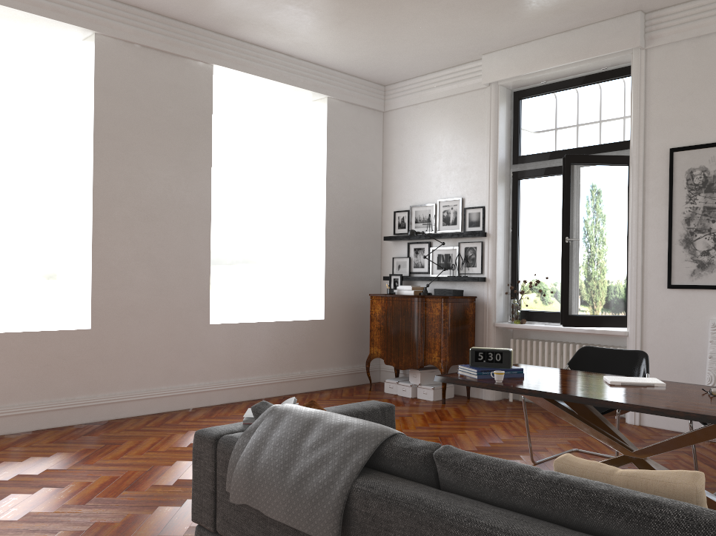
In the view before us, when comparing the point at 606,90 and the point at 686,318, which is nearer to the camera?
the point at 686,318

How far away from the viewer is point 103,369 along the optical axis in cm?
622

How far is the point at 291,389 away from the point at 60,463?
3322 mm

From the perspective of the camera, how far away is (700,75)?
6.06 meters

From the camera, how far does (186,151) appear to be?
686cm

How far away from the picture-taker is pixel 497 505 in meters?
2.13

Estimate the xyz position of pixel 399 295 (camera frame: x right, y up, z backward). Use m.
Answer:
(0.49, -0.33, -7.69)

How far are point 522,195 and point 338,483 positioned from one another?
5.88 meters

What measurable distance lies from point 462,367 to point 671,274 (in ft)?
9.69

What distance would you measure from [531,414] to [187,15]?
5.36 meters

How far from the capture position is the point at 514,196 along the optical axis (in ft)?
25.4

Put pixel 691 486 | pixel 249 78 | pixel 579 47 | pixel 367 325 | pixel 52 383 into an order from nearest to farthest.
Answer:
pixel 691 486 < pixel 52 383 < pixel 579 47 < pixel 249 78 < pixel 367 325

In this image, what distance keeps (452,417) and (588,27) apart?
419 cm

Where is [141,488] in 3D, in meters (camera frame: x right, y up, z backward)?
(-1.41, -1.43, -4.23)

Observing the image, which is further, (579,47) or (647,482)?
(579,47)

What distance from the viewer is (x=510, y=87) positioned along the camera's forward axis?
7.74 meters

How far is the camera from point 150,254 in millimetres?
6571

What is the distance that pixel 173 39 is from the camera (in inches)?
264

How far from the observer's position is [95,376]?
617 cm

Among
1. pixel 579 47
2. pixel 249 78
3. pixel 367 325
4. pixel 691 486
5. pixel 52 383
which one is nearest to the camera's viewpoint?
pixel 691 486

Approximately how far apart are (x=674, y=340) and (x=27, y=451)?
5.69 meters

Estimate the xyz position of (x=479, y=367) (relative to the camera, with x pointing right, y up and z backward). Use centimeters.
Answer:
(79, -65, -428)

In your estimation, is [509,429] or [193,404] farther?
[193,404]
